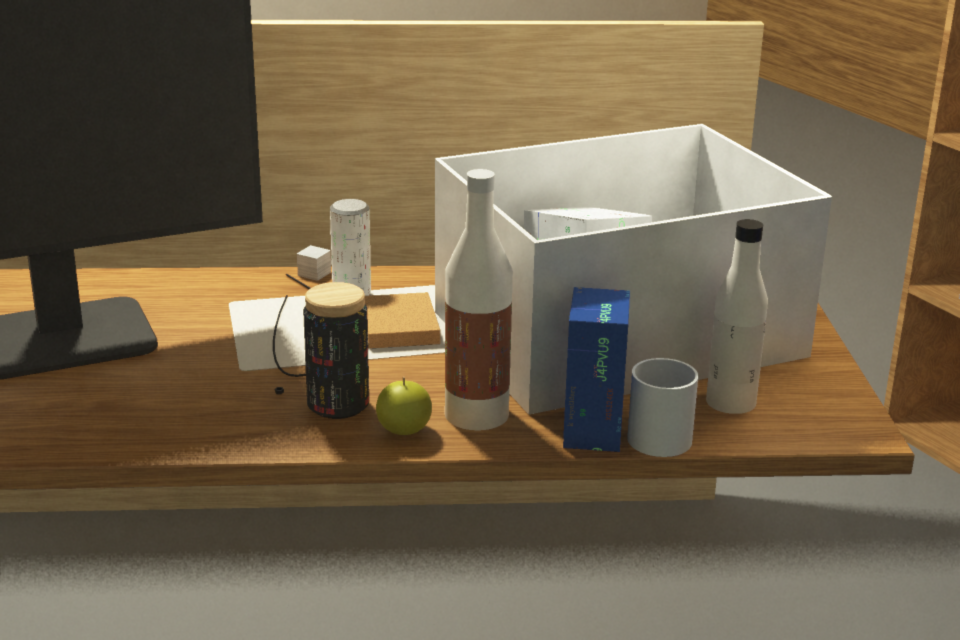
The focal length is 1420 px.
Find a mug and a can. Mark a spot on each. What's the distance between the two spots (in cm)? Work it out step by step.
Mug: pixel (662, 408), depth ≈ 156.7 cm
Can: pixel (351, 243), depth ≈ 190.2 cm
Gap in the image plane ≈ 42.5 cm
Depth gap = 190.2 - 156.7 = 33.5 cm
Distance = √(gap in the image plane² + depth gap²) = √(42.5² + 33.5²) = 54.1 cm
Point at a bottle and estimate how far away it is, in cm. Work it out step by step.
Location: (739, 326)
Edges: (729, 412), (751, 219)
Apparent span = √((751 - 729)² + (412 - 219)²) = 194 px
Actual span ≈ 23.6 cm
Depth = focal length × actual span / apparent span = 1420 × 23.6 / 194 = 172.7 cm
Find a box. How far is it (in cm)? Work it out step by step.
Location: (596, 369)
Edges: (590, 449), (601, 289)
Apparent span = √((601 - 590)² + (449 - 289)²) = 160 px
Actual span ≈ 18.1 cm
Depth = focal length × actual span / apparent span = 1420 × 18.1 / 160 = 160.6 cm
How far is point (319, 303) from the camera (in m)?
1.599
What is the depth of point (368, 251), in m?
1.926
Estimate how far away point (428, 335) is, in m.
1.825
